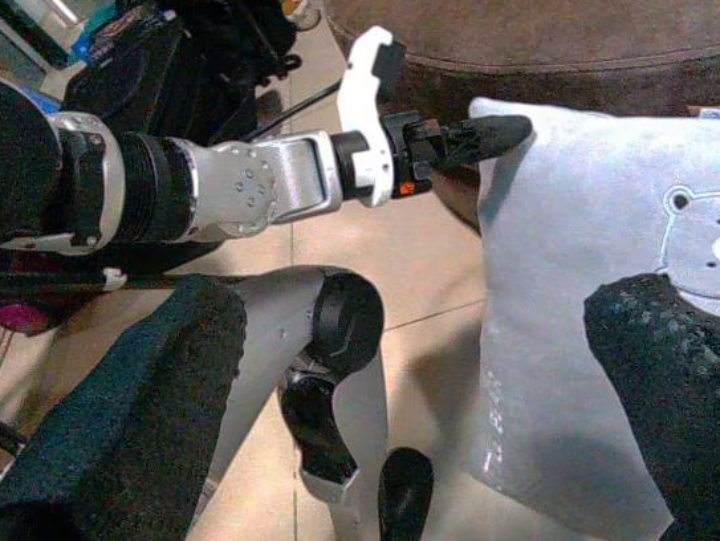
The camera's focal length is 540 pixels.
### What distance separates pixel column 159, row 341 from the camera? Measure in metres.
0.078 m.

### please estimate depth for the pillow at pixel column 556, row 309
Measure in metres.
The camera is 0.396 m from the pillow at pixel column 556, row 309.

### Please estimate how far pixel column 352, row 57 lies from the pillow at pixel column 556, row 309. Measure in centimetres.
I'd say 23.6 cm.

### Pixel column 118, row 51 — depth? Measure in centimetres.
Approximately 112.9 cm.

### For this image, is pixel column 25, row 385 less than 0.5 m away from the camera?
nope

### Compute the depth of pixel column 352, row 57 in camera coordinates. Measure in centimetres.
Around 36.9 cm.

